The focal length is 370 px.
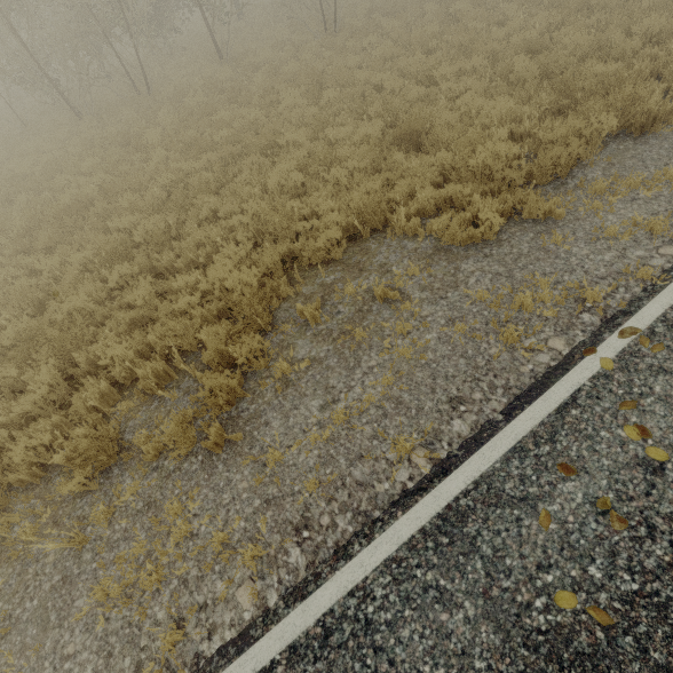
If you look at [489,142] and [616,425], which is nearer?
[616,425]

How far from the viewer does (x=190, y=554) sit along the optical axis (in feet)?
11.7

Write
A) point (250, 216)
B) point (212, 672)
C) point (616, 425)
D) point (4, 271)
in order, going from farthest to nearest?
point (4, 271)
point (250, 216)
point (616, 425)
point (212, 672)

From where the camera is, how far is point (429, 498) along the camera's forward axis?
326 centimetres

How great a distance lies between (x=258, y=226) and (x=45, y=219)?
6.50 metres

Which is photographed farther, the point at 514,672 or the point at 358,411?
the point at 358,411

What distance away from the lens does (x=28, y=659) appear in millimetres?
3419

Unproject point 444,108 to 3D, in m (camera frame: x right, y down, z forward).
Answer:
(2.48, -5.22, 8.34)

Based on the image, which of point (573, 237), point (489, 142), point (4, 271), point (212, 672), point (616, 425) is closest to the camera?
point (212, 672)

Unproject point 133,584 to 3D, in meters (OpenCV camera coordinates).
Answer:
(-1.98, 2.42, 3.60)

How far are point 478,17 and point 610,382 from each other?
12808 millimetres

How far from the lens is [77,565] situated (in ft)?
12.7

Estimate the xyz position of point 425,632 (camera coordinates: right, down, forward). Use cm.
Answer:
(65, 216, 267)

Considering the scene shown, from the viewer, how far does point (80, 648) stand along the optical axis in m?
3.37

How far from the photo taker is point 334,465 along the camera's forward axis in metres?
3.83

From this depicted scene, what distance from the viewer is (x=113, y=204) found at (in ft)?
30.3

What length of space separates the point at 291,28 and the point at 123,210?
44.5ft

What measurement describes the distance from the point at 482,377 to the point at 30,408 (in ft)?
20.2

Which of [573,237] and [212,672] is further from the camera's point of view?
[573,237]

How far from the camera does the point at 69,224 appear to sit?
362 inches

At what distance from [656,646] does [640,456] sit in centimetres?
129

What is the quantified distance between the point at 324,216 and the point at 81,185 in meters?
8.38

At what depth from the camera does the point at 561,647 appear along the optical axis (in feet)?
7.96
